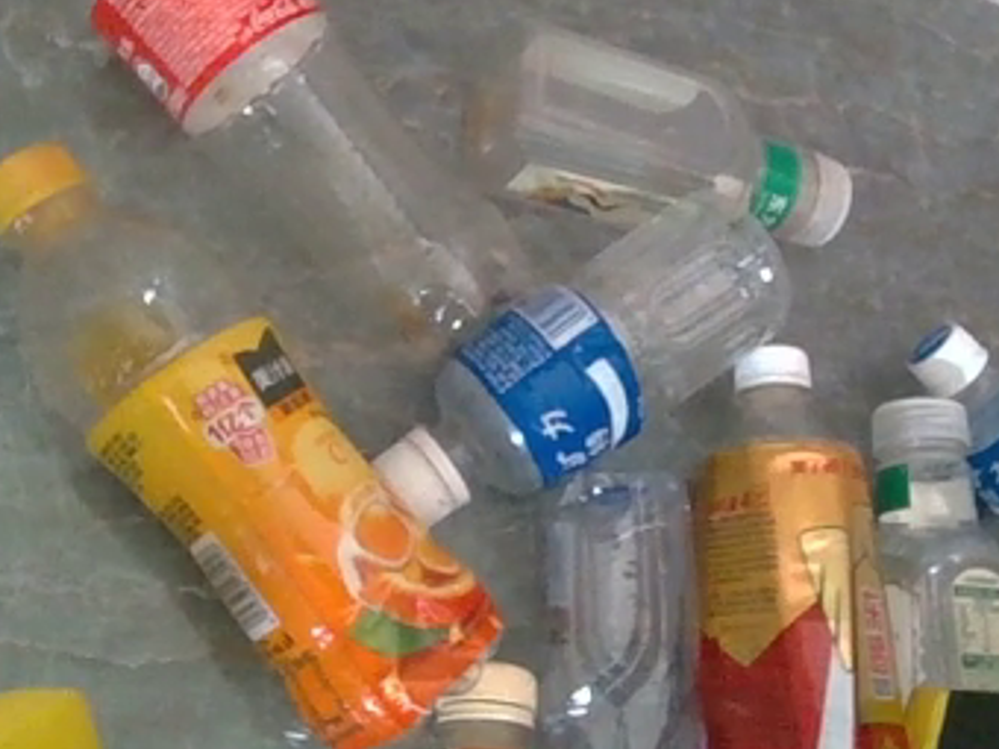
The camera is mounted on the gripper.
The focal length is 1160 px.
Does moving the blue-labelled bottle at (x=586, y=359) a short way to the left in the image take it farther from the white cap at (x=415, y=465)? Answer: No
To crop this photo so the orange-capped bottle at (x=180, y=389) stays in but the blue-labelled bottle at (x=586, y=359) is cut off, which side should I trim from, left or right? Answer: Right
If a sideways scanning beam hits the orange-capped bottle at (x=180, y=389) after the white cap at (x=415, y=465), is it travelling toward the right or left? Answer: Left
